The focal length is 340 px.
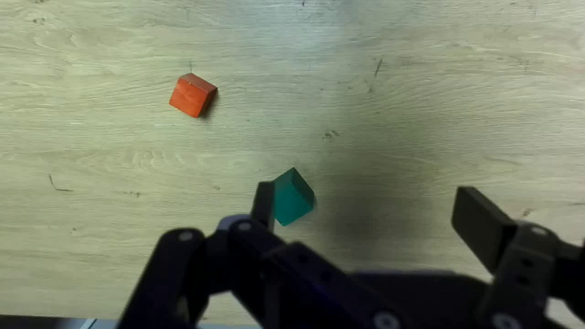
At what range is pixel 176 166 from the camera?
484 millimetres

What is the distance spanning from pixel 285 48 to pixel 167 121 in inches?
7.42

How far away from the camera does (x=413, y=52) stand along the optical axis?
1.343ft

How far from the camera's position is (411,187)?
1.572 ft

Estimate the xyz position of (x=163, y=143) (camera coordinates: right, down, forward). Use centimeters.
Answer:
(-18.4, -3.1, 47.1)

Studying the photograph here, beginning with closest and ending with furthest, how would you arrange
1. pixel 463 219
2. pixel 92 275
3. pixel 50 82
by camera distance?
pixel 463 219, pixel 50 82, pixel 92 275

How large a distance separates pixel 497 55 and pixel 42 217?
693 millimetres

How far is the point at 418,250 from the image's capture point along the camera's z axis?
0.518 metres

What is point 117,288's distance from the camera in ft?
1.901

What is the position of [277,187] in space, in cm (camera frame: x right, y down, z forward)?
(-2.3, 2.8, 44.8)

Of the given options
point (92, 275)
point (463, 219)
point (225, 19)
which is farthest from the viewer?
point (92, 275)

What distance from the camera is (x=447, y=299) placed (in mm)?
86

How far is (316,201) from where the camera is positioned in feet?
1.627

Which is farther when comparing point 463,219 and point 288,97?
point 288,97

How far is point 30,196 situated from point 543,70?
738 mm

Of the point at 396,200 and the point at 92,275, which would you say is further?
the point at 92,275

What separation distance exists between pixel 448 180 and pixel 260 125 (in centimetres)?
27.3

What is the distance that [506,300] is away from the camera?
7.5 cm

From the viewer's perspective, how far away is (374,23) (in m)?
0.399

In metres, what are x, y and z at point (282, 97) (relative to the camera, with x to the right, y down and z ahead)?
(-0.015, -0.090, 0.438)

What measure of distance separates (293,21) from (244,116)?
134mm

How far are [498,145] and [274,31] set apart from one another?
0.329 meters

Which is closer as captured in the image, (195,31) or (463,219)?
(463,219)
